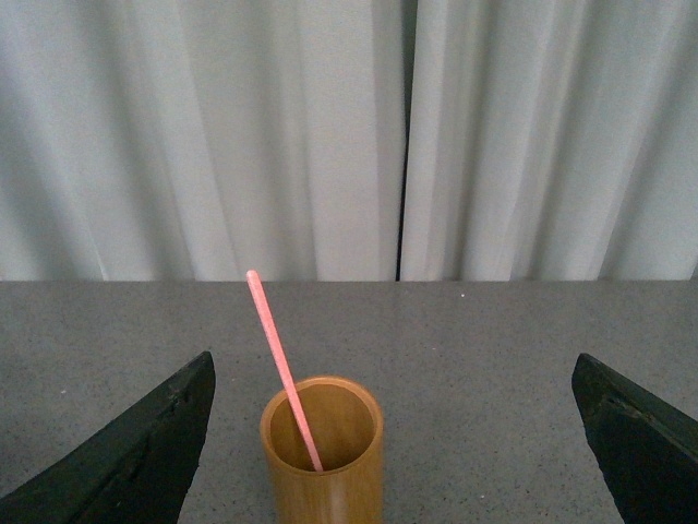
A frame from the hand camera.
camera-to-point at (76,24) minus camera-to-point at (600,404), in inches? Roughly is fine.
Approx. 16 in.
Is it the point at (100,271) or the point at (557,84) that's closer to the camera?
The point at (557,84).
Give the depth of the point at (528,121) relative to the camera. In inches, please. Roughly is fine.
Approx. 22 in.
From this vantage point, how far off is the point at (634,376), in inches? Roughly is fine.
Approx. 19 in.
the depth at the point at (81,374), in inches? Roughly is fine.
Approx. 20 in.
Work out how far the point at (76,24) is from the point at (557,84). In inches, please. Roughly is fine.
Approx. 23 in.
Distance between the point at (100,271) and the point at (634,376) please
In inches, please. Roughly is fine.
Approx. 30 in.
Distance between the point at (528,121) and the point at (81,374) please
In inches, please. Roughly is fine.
Approx. 25 in.
